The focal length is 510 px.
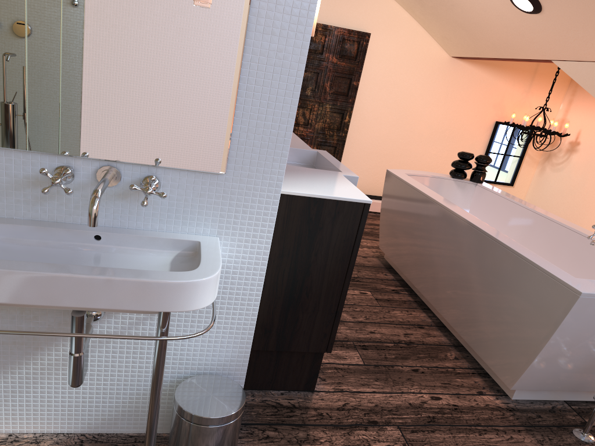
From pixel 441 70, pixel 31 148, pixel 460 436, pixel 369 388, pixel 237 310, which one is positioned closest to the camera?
pixel 31 148

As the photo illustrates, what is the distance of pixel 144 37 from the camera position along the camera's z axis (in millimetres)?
1254

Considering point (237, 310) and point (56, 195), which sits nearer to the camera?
point (56, 195)

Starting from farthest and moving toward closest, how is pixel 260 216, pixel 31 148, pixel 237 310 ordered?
pixel 237 310 → pixel 260 216 → pixel 31 148

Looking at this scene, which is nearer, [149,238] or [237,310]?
[149,238]

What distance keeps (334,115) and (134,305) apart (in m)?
3.98

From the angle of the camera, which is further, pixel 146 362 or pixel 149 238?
pixel 146 362

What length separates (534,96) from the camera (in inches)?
205

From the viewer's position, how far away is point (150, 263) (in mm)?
1387

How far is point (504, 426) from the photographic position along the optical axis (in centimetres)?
216

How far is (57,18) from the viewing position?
1.21 m

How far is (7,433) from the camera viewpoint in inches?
66.1

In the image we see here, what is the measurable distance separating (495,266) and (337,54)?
298 centimetres

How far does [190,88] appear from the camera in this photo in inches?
51.8

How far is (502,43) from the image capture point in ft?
12.6

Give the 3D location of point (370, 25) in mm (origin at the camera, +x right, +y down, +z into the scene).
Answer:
(663, -1980, 4680)

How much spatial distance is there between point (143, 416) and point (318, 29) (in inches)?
150

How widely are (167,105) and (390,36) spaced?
3.95 metres

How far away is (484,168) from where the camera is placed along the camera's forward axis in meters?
3.80

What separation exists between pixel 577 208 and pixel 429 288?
274 centimetres

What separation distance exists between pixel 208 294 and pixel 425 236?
2084 mm

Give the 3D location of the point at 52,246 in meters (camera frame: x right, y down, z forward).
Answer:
(-0.65, 0.01, 1.36)

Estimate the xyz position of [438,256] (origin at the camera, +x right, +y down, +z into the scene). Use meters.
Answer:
(0.79, 0.08, 2.90)
